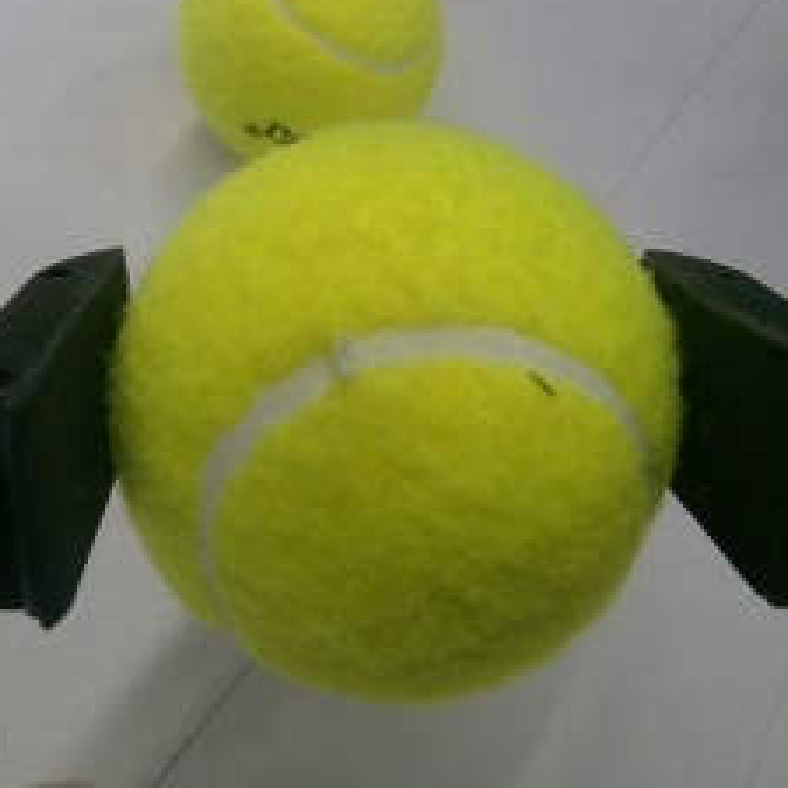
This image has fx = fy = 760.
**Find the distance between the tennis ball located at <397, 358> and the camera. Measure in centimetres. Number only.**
7.3

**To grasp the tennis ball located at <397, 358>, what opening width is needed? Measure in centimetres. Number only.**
6.4

